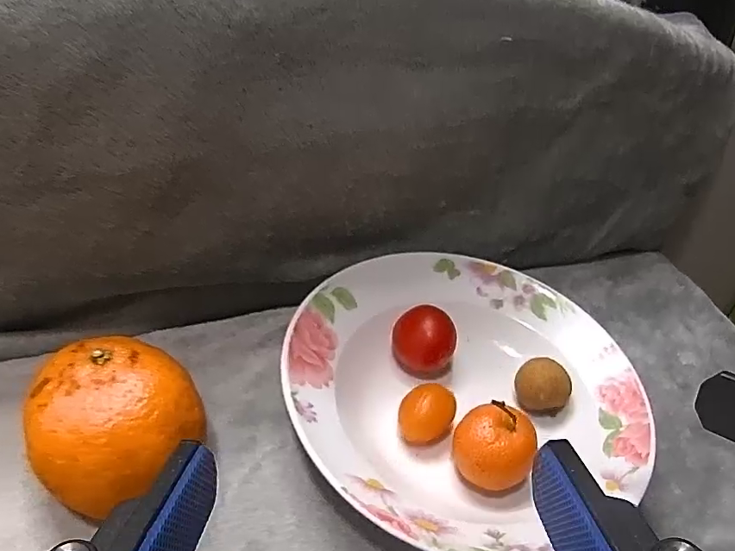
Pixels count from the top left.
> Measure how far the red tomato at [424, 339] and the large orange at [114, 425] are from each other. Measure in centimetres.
15
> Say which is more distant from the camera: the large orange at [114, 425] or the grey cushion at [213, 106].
grey cushion
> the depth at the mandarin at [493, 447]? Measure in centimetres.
20
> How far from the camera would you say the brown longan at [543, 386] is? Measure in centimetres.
25
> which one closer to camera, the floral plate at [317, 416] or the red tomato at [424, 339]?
floral plate
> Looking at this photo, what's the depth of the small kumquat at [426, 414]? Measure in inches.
9
